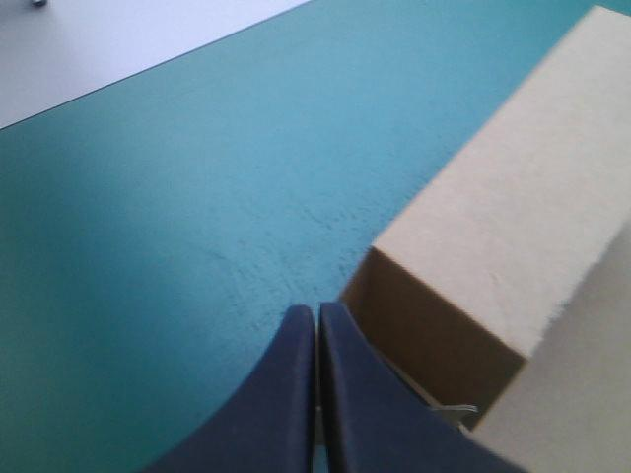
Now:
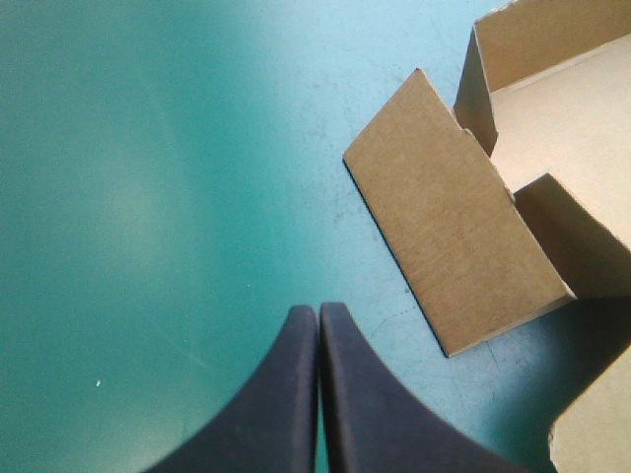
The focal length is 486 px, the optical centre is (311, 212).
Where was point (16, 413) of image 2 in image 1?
out of view
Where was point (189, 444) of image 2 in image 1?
on the gripper
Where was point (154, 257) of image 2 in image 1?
out of view
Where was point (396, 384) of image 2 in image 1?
on the gripper
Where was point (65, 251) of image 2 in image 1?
out of view
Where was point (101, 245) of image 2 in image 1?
out of view
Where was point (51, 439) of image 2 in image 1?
out of view
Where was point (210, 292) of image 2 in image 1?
out of view
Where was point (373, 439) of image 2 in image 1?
on the gripper
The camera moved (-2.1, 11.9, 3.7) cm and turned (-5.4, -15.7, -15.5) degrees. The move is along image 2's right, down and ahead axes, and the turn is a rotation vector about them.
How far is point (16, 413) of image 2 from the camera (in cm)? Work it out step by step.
In image 1: out of view, so can't triangulate
Depth by eye ~ 31.8 cm
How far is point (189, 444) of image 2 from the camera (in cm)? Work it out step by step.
In image 1: it moves with the camera, so can't triangulate
Depth by eye ~ 6.5 cm
